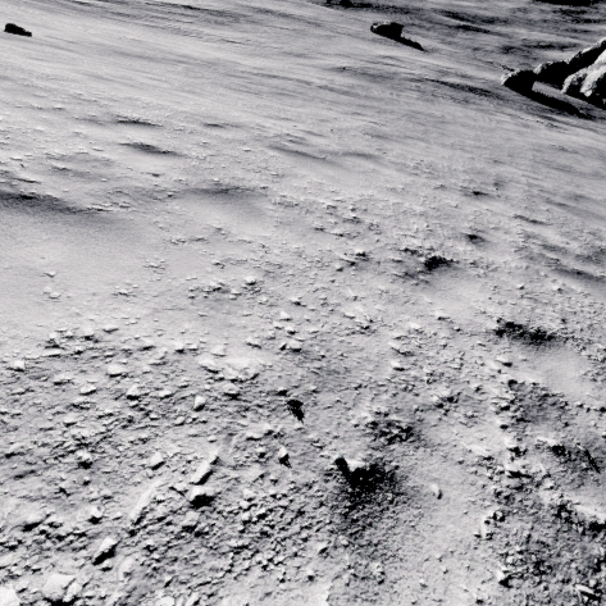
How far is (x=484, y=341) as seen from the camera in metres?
3.17

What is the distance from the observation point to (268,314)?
258cm

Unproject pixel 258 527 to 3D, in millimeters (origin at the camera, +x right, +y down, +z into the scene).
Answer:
(-160, 775, 1469)

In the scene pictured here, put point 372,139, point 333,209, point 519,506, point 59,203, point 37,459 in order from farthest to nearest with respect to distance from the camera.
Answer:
point 372,139 > point 333,209 > point 59,203 > point 519,506 > point 37,459

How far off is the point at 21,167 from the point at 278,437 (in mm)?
3031

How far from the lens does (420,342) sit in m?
2.89

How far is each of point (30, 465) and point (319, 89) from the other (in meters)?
15.3

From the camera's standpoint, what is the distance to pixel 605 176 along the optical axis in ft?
40.8

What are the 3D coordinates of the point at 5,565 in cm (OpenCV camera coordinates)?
(-82, 72, 113)

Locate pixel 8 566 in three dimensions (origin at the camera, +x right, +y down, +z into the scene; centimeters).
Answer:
(-81, 72, 113)

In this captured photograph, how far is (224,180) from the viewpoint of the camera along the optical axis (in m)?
4.28

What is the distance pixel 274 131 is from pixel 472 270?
444cm

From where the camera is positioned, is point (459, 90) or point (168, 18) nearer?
point (459, 90)

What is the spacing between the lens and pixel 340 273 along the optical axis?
3352mm

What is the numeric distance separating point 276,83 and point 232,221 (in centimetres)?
1167

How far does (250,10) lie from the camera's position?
1340 inches

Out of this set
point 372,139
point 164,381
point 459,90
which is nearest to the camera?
point 164,381

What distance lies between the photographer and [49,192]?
9.64 feet

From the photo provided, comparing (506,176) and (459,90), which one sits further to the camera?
(459,90)

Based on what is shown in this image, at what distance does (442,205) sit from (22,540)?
6.00 metres

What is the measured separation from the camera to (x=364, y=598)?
1404 millimetres

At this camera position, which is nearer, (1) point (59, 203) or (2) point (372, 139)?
(1) point (59, 203)

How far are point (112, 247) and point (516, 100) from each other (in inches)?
1120
